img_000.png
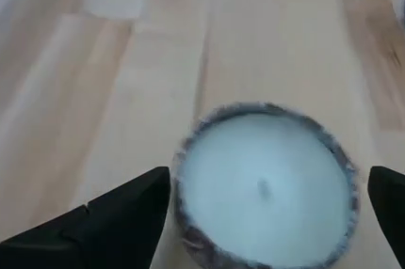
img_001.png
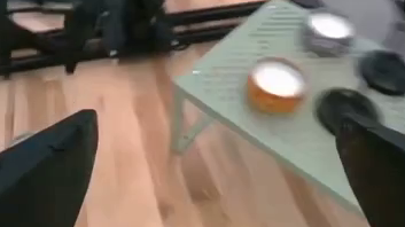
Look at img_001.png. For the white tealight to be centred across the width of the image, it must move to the left.
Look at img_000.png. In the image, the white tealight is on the right.
